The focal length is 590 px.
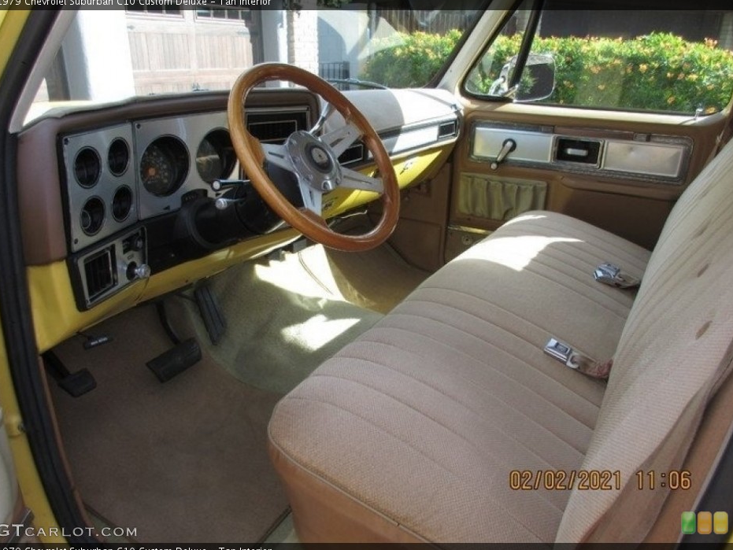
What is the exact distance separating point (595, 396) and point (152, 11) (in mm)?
4199

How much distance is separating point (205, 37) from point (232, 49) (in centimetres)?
25

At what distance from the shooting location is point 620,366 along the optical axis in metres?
1.19

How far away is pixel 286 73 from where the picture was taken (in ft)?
5.20

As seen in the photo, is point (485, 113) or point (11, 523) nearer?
point (11, 523)

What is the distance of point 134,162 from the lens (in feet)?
5.07

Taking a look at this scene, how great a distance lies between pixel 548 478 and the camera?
1.10 m

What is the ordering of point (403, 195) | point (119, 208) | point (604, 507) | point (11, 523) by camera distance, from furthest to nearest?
1. point (403, 195)
2. point (119, 208)
3. point (11, 523)
4. point (604, 507)

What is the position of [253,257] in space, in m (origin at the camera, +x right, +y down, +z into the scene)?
(-0.45, -0.07, 2.37)

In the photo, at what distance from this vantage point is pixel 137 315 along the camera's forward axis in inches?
84.9

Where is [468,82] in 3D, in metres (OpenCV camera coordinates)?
(0.51, -0.96, 2.97)

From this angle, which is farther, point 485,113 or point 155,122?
point 485,113

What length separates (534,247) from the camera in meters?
2.08

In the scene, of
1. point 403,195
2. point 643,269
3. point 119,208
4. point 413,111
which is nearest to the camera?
point 119,208

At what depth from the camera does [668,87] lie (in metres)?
2.57

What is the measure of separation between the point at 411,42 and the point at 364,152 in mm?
884

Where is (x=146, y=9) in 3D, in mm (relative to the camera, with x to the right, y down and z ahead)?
(-1534, -1851, 4118)

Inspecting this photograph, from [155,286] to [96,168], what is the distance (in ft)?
1.70

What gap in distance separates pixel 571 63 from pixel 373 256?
4.31 feet

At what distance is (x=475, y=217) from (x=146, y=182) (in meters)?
1.76

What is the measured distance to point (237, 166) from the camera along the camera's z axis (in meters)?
1.94

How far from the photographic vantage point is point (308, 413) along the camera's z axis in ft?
3.97
